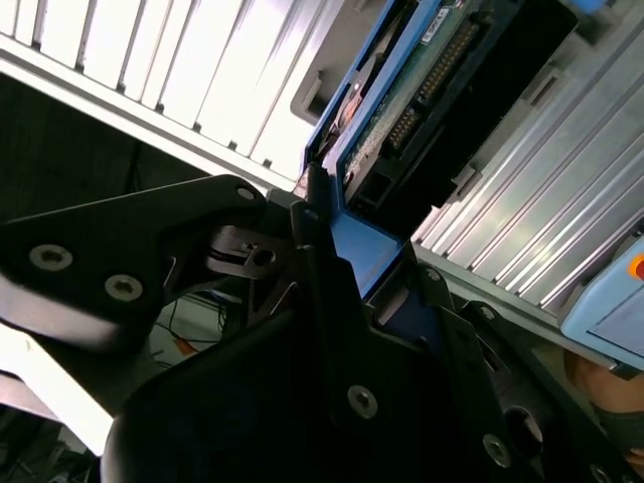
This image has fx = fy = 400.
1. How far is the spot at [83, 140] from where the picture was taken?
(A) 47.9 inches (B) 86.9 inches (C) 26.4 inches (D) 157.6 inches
A
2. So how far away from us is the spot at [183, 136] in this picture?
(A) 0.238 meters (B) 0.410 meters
B
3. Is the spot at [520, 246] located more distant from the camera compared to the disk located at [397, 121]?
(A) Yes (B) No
A
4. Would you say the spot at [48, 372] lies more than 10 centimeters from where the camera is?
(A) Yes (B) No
B
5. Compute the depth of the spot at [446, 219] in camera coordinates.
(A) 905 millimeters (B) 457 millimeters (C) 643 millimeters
B
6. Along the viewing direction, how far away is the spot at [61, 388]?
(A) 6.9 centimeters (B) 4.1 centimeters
A
